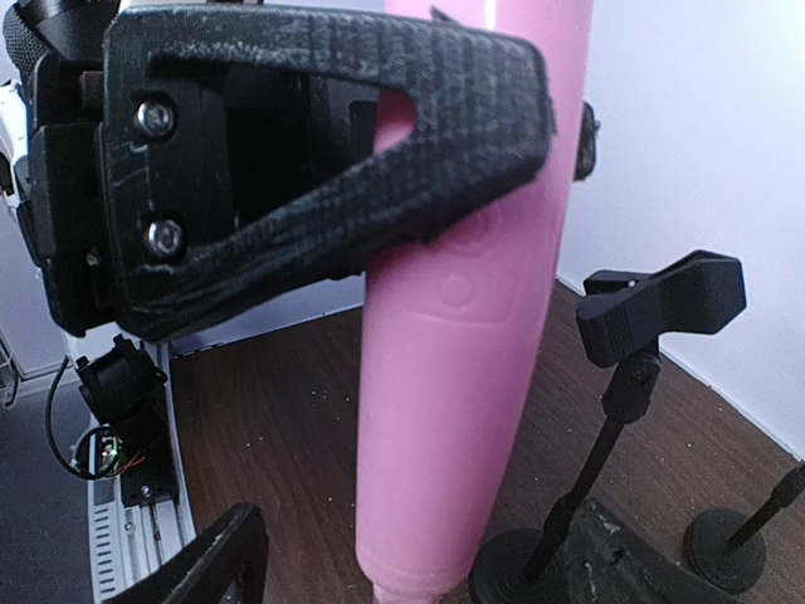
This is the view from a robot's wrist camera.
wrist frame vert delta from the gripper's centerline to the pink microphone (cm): up: 6.1
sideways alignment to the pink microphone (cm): right: 0.5
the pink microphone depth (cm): 6.2
